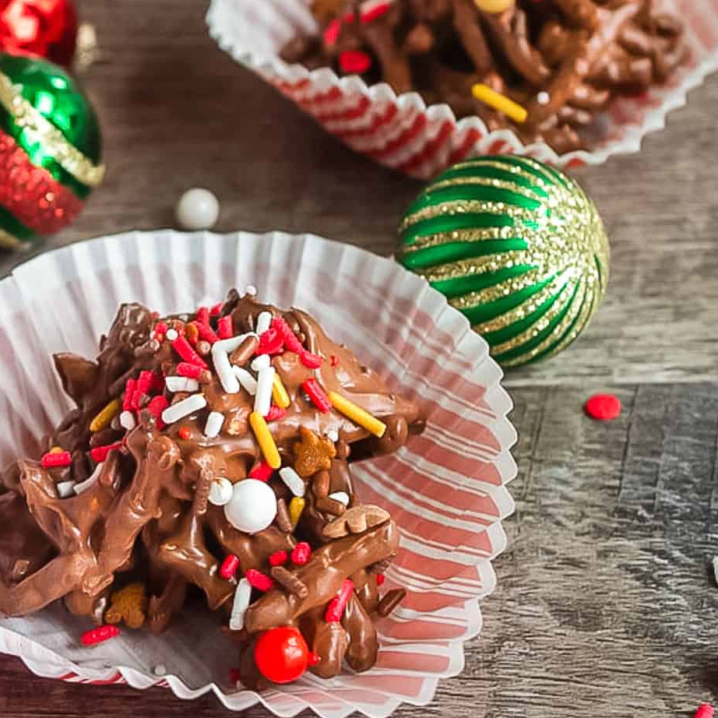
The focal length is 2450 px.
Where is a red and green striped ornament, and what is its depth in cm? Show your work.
Pixel: (511, 253)
Opposite edges: (435, 181), (586, 323)
Size in the image = √((586 − 435)² + (323 − 181)²) = 207 px
True size ≈ 2.9 cm
Depth = focal length × true size / size in the image = 2450 × 2.9 / 207 = 34.3 cm
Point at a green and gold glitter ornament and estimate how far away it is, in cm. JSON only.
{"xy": [0, 153], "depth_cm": 36.4}
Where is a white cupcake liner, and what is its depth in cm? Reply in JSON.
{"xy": [25, 399], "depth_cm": 34.2}
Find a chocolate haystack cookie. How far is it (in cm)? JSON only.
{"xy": [205, 489], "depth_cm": 30.8}
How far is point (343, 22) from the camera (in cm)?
38.9
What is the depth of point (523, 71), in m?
0.37
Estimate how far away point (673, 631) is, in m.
0.33
